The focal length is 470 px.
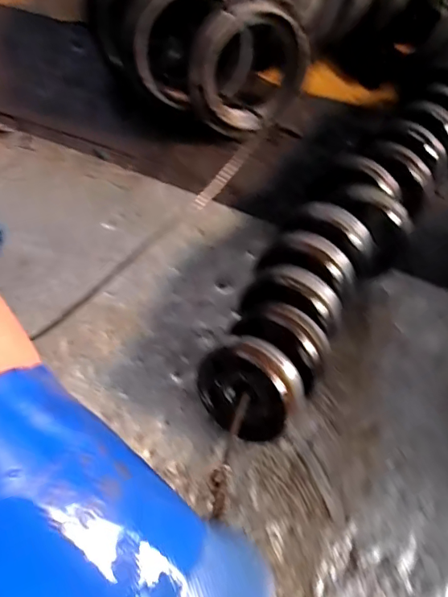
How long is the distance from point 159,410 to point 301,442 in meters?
0.180

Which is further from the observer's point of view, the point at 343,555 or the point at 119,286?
the point at 119,286

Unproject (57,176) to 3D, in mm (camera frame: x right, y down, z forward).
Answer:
(-244, -179, 695)

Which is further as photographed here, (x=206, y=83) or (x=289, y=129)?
(x=289, y=129)

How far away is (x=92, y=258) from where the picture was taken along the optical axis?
0.672 meters

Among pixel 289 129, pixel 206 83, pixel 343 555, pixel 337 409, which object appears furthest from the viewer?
pixel 289 129

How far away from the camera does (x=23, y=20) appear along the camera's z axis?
0.879m

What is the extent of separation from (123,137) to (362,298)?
1.484ft

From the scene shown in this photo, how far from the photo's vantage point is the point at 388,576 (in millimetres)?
523

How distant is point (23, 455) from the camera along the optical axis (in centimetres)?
17.1

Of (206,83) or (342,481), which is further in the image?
(206,83)

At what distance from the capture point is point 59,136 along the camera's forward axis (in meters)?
0.743

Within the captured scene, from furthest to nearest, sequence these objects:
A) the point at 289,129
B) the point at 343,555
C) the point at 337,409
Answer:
the point at 289,129, the point at 337,409, the point at 343,555

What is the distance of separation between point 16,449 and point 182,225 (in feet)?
1.734

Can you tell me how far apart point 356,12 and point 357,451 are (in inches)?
25.63

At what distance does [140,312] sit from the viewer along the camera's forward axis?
0.649m

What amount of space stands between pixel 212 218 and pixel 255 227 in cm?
6.5

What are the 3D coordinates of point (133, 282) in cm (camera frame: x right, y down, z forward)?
(-12.4, -2.2, 65.1)

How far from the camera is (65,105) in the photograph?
782 millimetres

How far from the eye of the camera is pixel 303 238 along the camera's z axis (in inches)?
21.64

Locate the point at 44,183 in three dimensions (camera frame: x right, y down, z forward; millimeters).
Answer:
(-263, -169, 696)

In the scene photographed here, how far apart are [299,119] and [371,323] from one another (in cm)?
33.7

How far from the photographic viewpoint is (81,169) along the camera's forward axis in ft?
2.287
